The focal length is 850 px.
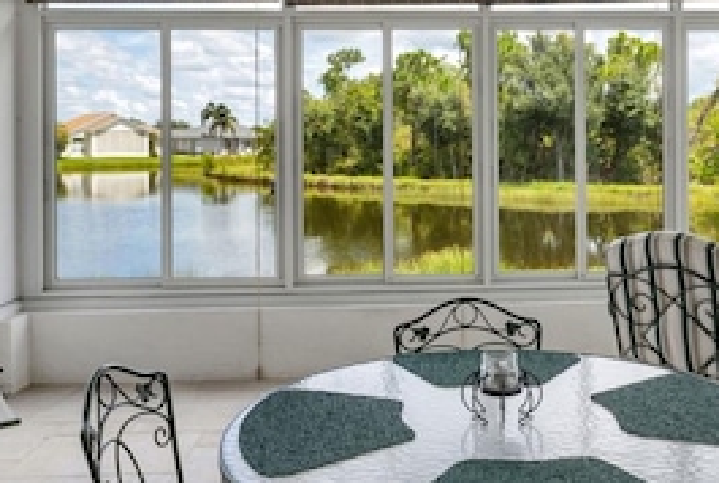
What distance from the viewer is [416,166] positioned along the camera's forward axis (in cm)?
516

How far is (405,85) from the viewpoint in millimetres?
5105

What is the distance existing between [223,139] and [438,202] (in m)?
1.34

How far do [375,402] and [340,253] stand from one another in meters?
3.20

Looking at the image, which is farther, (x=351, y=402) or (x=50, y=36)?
(x=50, y=36)

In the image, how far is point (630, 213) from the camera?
200 inches

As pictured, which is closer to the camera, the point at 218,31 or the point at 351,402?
the point at 351,402

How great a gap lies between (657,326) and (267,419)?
1.83 m

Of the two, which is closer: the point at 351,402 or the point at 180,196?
the point at 351,402

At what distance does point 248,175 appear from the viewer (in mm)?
5219

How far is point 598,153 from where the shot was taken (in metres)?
5.07

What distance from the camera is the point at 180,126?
5197 mm

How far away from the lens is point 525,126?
5085mm

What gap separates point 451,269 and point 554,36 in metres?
1.56

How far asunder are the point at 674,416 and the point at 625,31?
3.64 metres

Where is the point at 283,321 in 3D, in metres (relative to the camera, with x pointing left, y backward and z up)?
(0.41, -5.01, -0.44)

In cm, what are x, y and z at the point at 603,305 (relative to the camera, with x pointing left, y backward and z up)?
(-143, -490, -37)

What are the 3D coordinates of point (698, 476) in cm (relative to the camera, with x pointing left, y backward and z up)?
(-62, -154, -43)

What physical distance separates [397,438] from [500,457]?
0.24 metres

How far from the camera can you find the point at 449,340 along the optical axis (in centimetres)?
490

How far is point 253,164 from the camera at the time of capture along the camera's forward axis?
5209 mm
